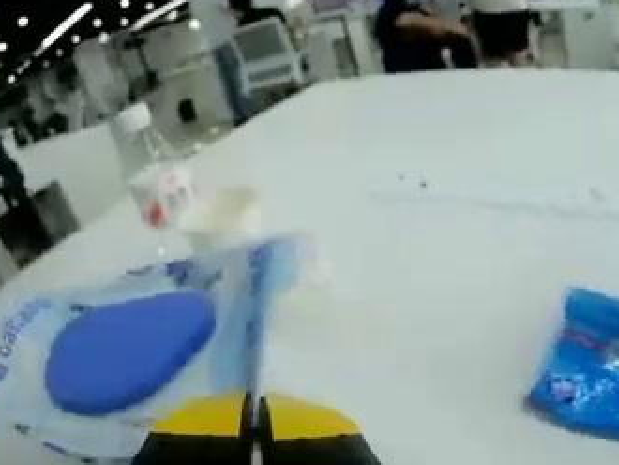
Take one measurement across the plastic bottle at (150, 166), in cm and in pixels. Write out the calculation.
True size ≈ 5.3 cm
Endpoints: (125, 178), (175, 155)
Apparent size = sqrt((175 - 125)^2 + (178 - 155)^2) = 55 px
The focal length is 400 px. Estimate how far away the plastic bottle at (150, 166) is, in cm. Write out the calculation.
Distance from the camera = focal length * true size / apparent size = 400 * 5.3 / 55 = 38.5 cm
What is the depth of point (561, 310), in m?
0.205
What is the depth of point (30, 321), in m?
0.204
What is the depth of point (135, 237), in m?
0.538
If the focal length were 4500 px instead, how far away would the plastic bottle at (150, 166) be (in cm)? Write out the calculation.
Distance from the camera = focal length * true size / apparent size = 4500 * 5.3 / 55 = 433.6 cm
